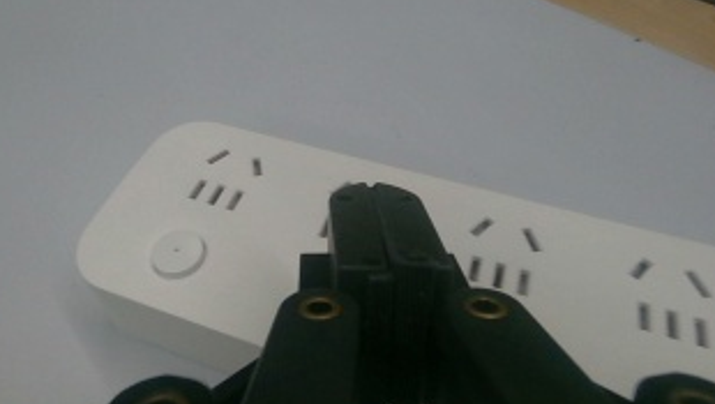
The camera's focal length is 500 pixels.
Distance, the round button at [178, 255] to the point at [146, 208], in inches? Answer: 0.9 inches
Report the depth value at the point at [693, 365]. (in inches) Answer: 4.8 inches
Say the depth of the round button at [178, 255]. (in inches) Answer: 5.3 inches
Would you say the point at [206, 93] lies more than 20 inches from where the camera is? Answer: No
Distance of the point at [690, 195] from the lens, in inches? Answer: 7.9 inches
